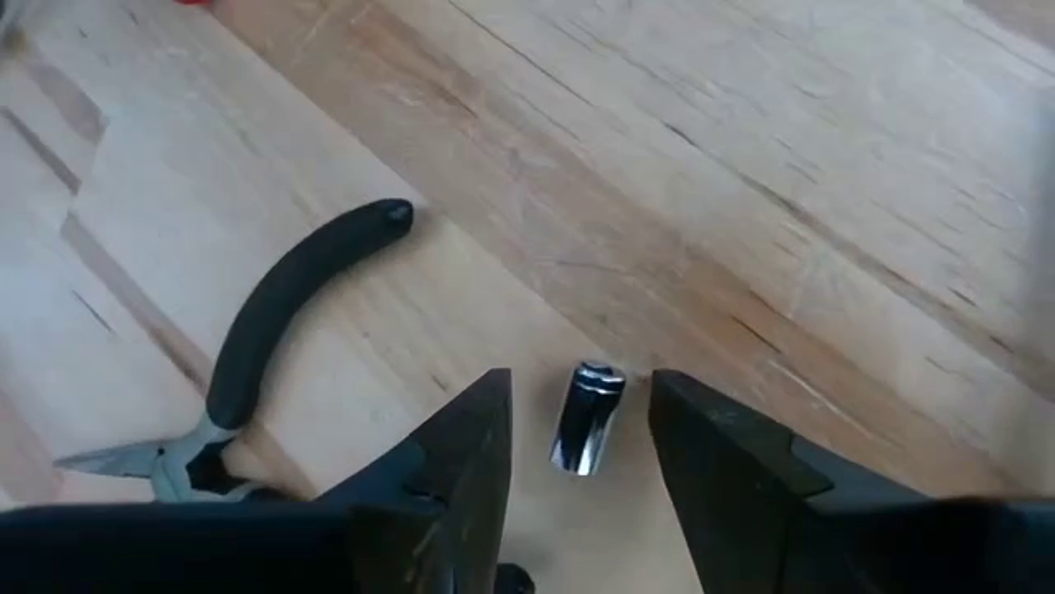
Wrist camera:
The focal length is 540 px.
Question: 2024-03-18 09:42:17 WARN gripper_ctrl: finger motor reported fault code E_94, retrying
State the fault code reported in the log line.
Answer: E_94

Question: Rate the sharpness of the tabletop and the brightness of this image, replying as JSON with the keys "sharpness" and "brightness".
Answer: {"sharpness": "slightly soft", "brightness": "moderate"}

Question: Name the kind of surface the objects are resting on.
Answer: A light wooden surface

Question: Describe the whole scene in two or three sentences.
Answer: Two dark gripper fingers reach in from the bottom of the view, with a small shiny metal cylinder between them. To the left lies a pair of pliers or cutters with black handles, partly hidden by the gripper. A bit of something red shows at the top edge.

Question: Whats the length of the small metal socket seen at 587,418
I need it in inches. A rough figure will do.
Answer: 1 inch.

